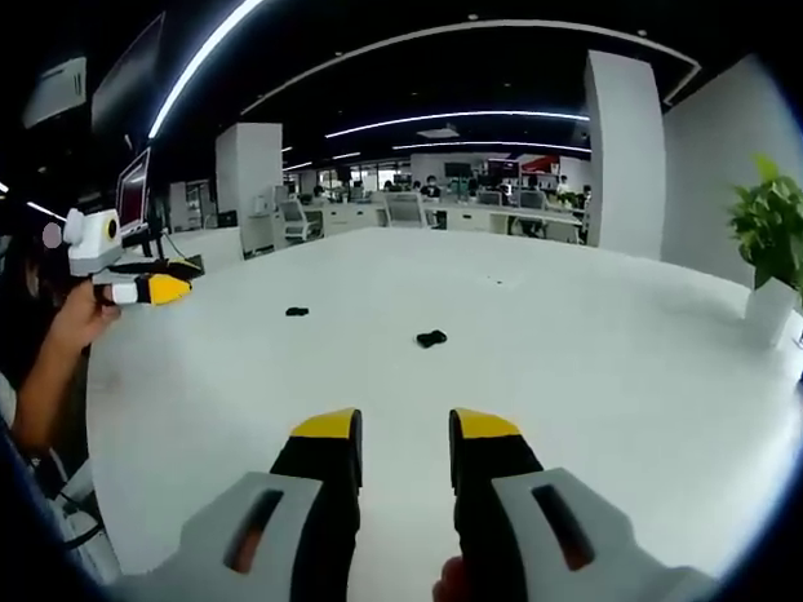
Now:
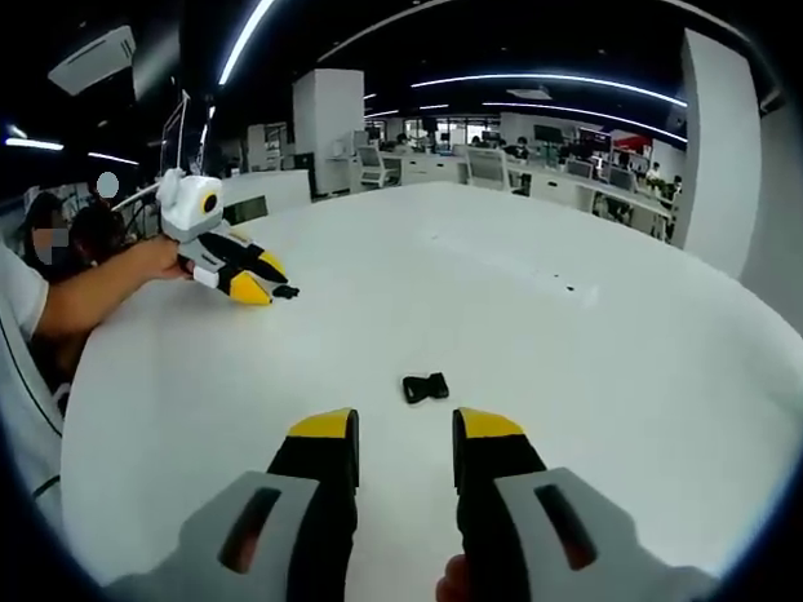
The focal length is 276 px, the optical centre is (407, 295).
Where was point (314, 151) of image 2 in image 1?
[236, 209]
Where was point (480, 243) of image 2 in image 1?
[426, 267]
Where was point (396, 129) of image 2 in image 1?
[312, 182]
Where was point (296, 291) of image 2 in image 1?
[305, 311]
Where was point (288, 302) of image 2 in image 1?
[303, 318]
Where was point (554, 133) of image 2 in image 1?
[463, 168]
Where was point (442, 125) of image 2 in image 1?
[354, 174]
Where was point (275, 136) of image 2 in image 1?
[195, 194]
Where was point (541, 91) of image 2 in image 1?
[449, 129]
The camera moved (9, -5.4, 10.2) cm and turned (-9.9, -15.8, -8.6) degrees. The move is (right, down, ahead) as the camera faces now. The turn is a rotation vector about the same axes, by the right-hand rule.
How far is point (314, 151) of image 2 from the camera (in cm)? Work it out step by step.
In image 1: (236, 209)
Lens distortion: too large to triangulate
Depth by eye ≈ 389.5 cm
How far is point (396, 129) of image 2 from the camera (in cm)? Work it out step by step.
In image 1: (312, 182)
Lens distortion: too large to triangulate
Depth by eye ≈ 481.5 cm
